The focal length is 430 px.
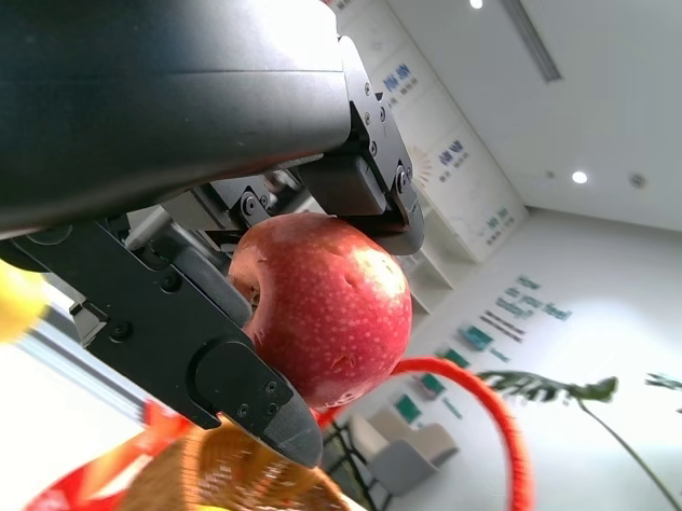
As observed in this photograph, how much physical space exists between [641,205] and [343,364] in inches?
142.58

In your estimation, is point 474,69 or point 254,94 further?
point 474,69

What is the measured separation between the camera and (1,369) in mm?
291

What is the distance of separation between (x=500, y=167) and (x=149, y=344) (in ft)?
14.15

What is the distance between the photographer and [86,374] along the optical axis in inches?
14.04

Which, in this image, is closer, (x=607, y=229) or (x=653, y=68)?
(x=653, y=68)

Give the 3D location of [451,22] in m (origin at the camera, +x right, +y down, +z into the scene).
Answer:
(0.805, -1.703, 3.081)

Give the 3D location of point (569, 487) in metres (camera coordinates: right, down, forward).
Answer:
(1.301, 1.327, 2.396)

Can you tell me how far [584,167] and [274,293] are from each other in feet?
11.87

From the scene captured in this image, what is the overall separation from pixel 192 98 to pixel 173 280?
0.04 meters

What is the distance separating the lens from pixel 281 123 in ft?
0.26

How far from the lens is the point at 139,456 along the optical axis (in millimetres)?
255

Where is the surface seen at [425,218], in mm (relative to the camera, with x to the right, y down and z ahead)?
(828, -364, 4176)

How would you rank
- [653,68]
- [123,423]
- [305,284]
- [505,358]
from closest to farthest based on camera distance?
[305,284], [123,423], [653,68], [505,358]

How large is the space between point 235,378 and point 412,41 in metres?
4.02

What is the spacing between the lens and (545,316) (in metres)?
3.24

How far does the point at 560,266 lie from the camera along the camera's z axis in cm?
345.4

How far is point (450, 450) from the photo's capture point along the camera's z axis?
8.992ft

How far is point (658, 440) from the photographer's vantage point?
2258 millimetres

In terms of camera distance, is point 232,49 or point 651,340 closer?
point 232,49

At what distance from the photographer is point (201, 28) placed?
0.06 m

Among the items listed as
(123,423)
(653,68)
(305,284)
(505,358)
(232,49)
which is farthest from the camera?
(505,358)

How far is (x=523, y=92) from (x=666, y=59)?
0.99m
